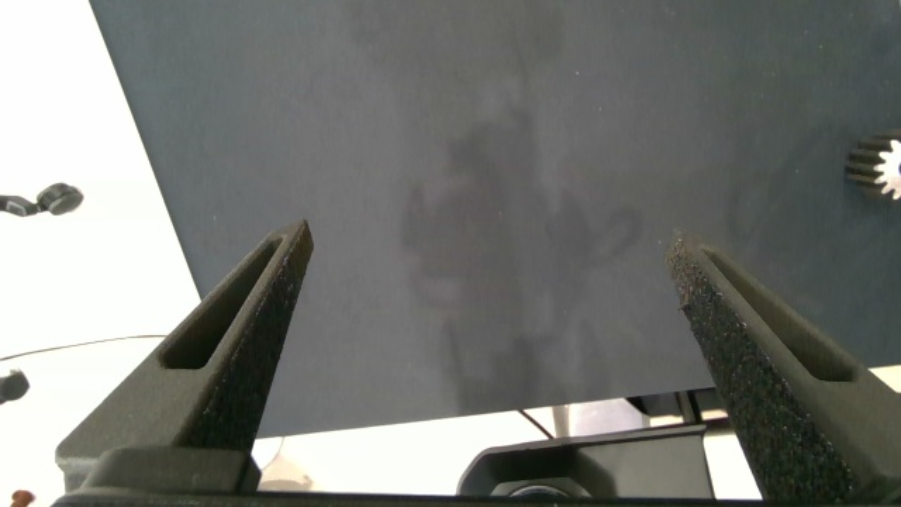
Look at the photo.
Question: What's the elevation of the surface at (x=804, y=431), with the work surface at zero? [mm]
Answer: 267 mm.

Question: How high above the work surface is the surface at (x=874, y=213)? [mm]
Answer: 0 mm.

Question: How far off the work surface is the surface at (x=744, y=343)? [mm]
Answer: 249 mm.

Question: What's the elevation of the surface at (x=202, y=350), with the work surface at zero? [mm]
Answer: 261 mm.

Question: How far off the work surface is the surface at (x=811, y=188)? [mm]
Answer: 0 mm.

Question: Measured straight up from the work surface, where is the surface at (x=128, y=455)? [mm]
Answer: 286 mm.

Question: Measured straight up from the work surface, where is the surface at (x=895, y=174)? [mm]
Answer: 27 mm.

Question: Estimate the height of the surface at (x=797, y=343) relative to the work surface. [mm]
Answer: 248 mm.

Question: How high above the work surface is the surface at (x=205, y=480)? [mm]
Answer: 287 mm.

